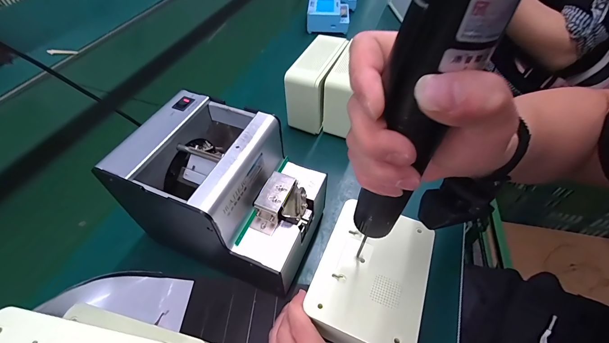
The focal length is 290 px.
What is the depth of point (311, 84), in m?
0.452
